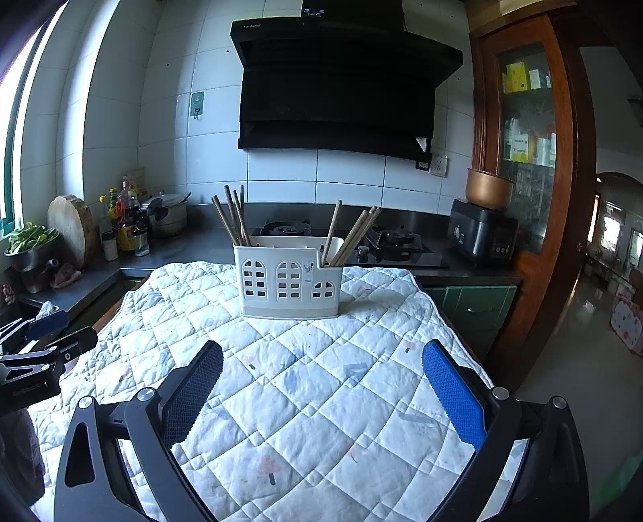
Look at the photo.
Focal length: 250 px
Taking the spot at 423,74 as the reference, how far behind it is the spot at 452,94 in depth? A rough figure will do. 168mm
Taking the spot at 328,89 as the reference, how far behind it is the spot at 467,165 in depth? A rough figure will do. 244mm
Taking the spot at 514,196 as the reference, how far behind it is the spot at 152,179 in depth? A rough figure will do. 148mm
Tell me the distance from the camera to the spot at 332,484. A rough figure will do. 187mm
